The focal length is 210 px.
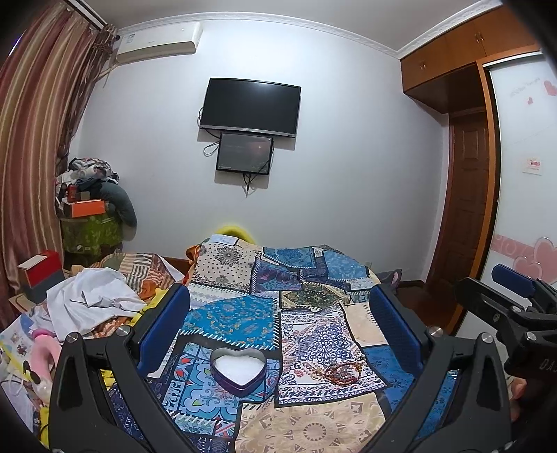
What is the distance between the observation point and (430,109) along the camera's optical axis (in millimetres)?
1690

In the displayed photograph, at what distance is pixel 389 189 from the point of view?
5.888 feet

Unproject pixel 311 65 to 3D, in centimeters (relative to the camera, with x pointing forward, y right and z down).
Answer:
(148.4, 28.2, -139.2)

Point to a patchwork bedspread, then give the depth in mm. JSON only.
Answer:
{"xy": [244, 314], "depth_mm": 506}

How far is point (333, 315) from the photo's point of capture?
475 mm

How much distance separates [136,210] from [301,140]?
150.8 cm

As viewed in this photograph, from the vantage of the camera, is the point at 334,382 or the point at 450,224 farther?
the point at 450,224

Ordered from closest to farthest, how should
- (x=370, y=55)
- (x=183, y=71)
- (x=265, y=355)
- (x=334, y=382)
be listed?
(x=334, y=382), (x=265, y=355), (x=183, y=71), (x=370, y=55)

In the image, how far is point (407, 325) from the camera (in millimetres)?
70

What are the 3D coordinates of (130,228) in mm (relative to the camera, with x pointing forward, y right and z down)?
(1561, -1320, 31)

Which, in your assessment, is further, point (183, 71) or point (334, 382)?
point (183, 71)

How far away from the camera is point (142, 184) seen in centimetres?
151.2

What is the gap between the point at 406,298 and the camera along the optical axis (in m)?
1.819

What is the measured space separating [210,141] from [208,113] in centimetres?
23.2

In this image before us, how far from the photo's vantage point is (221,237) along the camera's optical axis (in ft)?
3.205

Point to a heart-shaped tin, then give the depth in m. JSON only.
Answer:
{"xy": [237, 370], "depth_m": 0.304}

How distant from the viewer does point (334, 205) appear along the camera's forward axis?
5.772ft

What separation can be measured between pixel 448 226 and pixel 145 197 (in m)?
2.911

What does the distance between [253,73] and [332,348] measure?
1.877m
